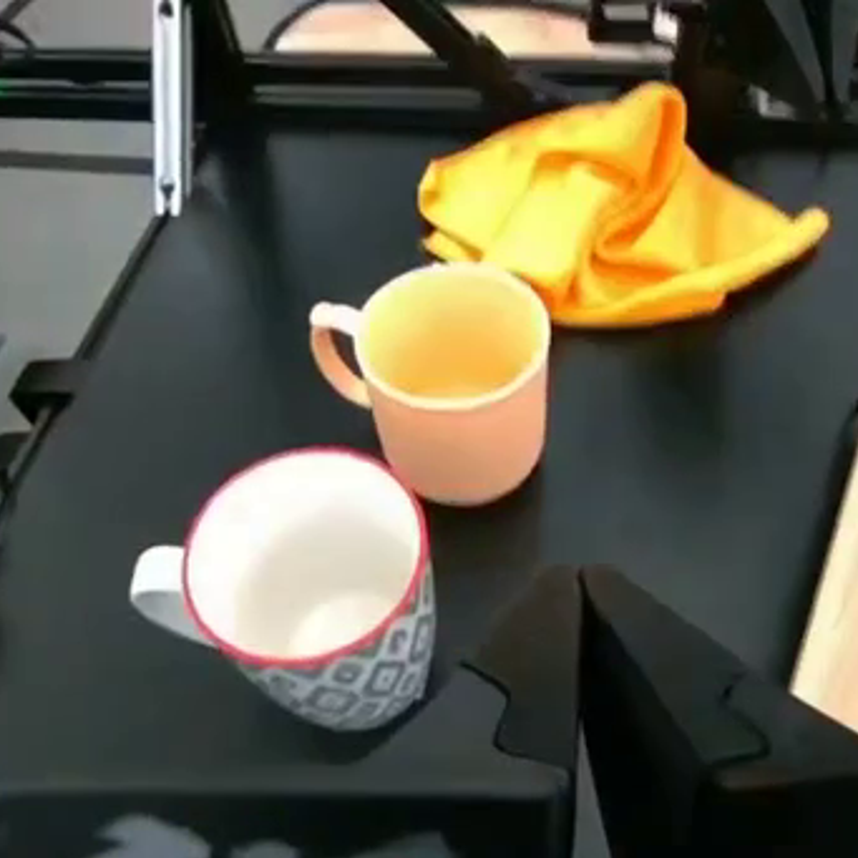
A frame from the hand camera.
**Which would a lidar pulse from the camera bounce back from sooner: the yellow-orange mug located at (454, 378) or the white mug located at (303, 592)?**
the white mug

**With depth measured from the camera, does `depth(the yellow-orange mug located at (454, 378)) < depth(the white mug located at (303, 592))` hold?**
no

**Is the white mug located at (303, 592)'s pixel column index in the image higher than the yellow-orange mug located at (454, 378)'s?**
no

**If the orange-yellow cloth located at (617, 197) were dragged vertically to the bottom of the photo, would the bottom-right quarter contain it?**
yes

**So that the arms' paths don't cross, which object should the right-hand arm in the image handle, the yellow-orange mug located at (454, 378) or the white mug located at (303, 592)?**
the yellow-orange mug

